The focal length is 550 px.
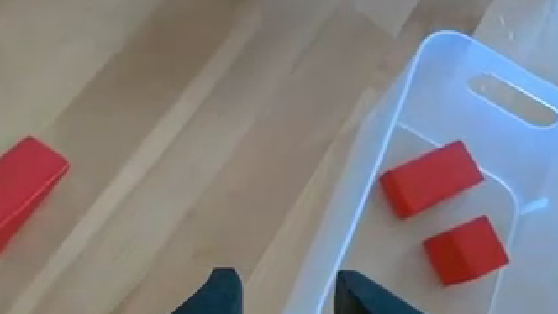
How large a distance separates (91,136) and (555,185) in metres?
0.298

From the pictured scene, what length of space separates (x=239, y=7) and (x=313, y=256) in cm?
17.6

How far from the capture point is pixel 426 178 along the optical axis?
1.117 ft

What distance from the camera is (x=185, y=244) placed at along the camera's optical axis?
30.1cm

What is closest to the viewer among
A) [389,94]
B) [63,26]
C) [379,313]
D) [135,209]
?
[379,313]

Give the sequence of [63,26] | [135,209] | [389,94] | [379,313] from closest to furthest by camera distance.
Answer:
[379,313]
[135,209]
[63,26]
[389,94]

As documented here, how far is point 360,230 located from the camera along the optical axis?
1.112 ft

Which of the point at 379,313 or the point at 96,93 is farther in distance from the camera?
the point at 96,93

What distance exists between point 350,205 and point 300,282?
0.062 metres

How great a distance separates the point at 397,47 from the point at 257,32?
10.4 centimetres

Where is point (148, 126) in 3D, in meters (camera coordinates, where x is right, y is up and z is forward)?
(-0.078, 0.018, 0.323)

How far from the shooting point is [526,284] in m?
0.354

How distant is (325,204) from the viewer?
1.112 feet

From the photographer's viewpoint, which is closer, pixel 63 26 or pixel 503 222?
pixel 63 26

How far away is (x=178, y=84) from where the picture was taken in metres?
0.340

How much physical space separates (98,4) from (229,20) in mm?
85

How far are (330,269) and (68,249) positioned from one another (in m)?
0.149

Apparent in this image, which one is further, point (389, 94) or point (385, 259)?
point (389, 94)

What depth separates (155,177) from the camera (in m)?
0.311

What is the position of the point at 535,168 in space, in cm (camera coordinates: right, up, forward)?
(16.9, -0.9, 37.6)

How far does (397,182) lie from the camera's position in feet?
1.087

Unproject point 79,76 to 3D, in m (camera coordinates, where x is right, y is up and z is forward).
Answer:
(-0.120, 0.048, 0.321)

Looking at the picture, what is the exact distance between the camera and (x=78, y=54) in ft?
1.071
